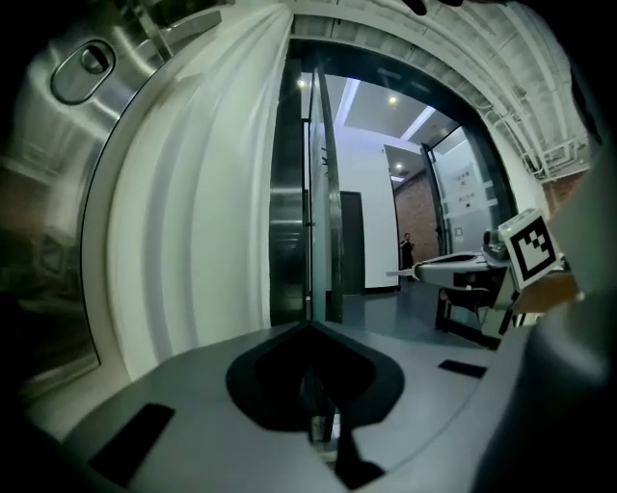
[request] Give the 3D distance separating the spot at pixel (x=285, y=296) and the spot at pixel (x=215, y=144). (Unit: meters) A rough figure will do.
[reply] 0.31
[request] Depth estimate for the spot at pixel (x=215, y=144), please. (Unit: meters) A rough figure will do.
[reply] 0.08
[request] What's the z-distance of the spot at pixel (x=285, y=296) from the camera, in meters? A rough figure will do.
[reply] 0.33
[request] Work out how far the spot at pixel (x=326, y=136) is from the camera's viewpoint. (Unit: meters) A rough figure will do.
[reply] 0.41
